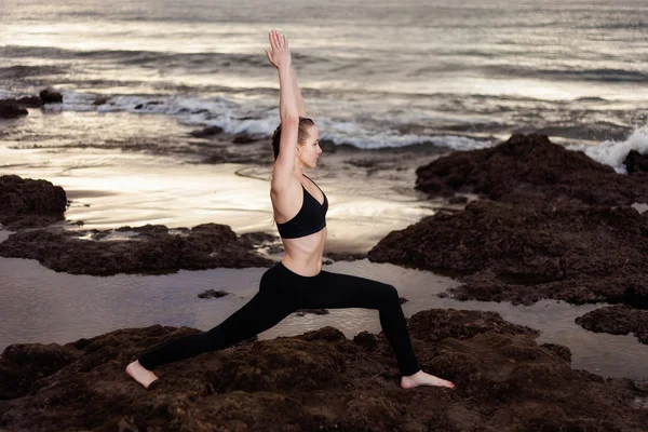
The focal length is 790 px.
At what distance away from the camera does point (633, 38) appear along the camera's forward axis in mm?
39344

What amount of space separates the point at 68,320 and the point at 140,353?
1.63m

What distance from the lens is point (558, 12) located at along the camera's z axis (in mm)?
55906

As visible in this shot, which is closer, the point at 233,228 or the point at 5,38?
the point at 233,228

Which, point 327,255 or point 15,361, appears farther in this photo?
point 327,255

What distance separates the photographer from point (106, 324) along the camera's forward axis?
590cm

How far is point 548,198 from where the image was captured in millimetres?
10234

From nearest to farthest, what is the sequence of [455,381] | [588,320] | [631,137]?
1. [455,381]
2. [588,320]
3. [631,137]

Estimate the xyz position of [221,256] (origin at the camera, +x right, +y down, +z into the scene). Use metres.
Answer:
(-0.96, 0.38, 7.41)

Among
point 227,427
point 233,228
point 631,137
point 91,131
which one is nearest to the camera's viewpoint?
point 227,427

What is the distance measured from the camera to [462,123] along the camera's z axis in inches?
811

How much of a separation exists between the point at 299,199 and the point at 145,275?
3321 mm

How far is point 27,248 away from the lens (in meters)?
7.38

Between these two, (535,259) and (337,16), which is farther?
(337,16)

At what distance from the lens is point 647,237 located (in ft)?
24.8

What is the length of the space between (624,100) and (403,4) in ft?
156

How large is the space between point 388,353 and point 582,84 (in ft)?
81.7

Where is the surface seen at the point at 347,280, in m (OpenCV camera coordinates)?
(0.13, 0.35, 4.30)

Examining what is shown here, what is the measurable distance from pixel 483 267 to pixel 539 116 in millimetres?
15552

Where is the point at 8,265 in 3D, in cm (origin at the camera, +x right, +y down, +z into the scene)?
(-283, 44, 706)

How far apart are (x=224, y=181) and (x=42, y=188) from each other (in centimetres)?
330

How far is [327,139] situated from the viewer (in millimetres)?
17016

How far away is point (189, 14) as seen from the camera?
6400cm
